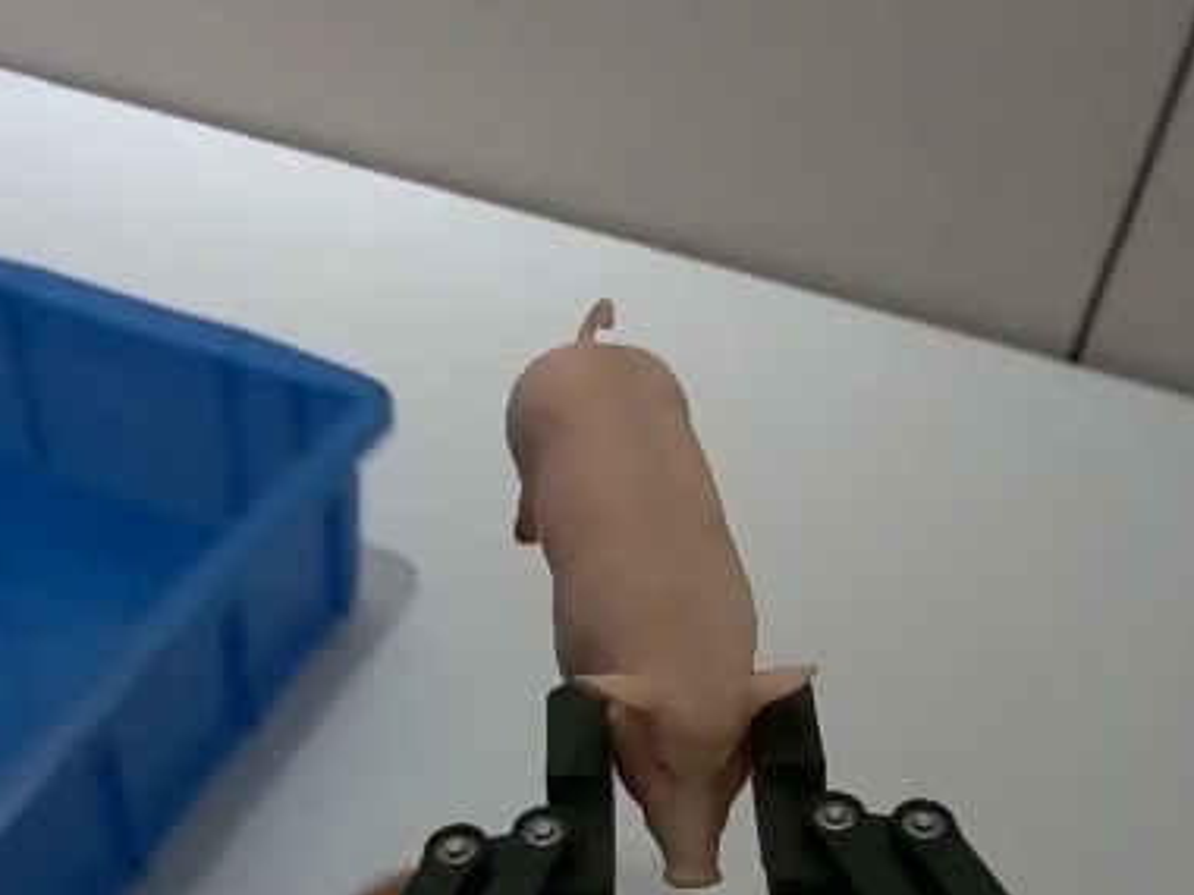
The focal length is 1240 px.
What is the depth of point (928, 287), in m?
0.55
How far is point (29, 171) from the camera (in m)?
0.55
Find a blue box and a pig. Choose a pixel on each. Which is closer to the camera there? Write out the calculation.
Blue box: at (4, 532), depth ~ 37.4 cm
Pig: at (620, 500), depth ~ 17.5 cm
Comparison: 17.5 < 37.4
Closer: pig
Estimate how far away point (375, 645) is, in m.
0.36
